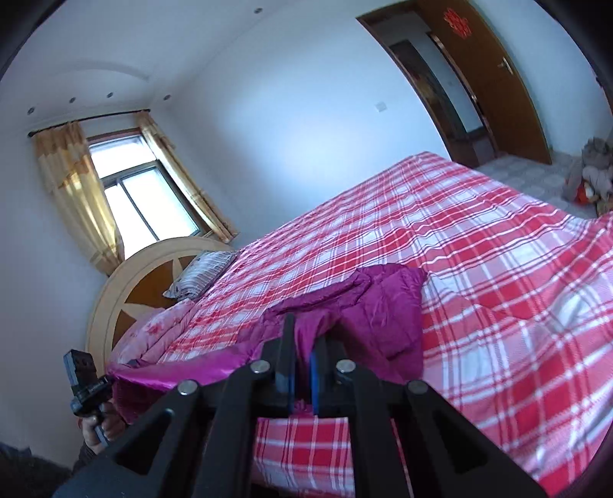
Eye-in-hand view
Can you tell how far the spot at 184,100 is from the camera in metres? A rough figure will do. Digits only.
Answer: 2.2
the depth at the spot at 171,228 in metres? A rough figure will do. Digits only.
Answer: 2.0
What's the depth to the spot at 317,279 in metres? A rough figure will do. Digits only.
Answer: 0.7
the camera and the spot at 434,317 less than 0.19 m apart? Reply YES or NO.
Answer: NO
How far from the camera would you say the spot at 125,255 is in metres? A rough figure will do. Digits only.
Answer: 1.5
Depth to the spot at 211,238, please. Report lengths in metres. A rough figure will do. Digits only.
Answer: 2.2
